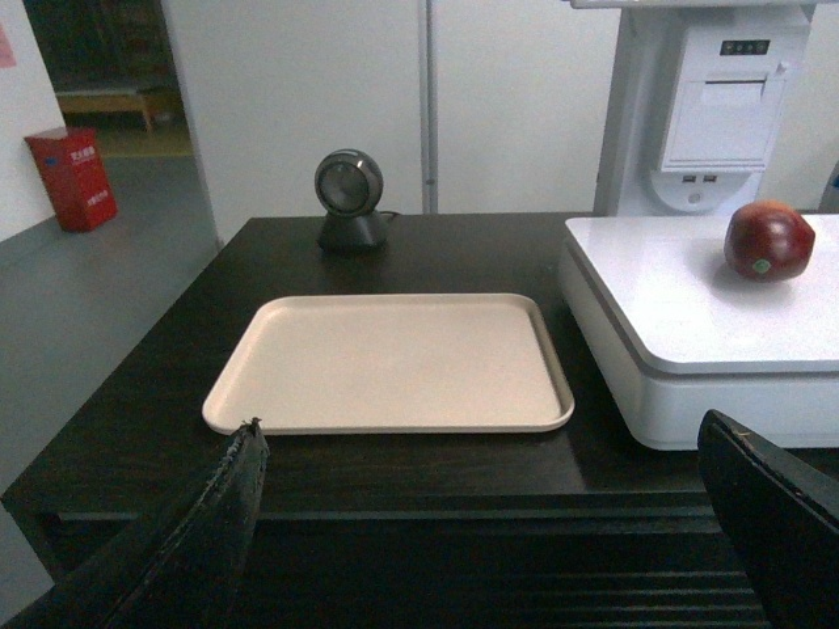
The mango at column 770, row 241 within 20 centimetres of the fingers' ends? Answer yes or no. No
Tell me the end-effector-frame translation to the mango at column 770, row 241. 25.3 centimetres to the right / 8.0 centimetres down / 30.3 centimetres forward
